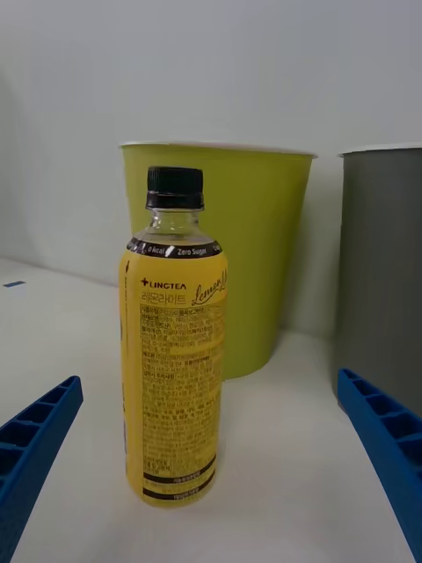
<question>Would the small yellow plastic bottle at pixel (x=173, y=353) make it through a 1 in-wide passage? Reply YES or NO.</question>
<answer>NO</answer>
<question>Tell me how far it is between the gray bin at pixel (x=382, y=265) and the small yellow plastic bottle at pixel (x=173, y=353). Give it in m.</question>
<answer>roughly 0.17 m</answer>
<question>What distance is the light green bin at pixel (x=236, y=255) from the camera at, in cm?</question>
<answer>It's about 31 cm away.</answer>
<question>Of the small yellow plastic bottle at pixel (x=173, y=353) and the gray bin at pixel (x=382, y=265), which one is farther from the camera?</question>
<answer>The gray bin is more distant.</answer>
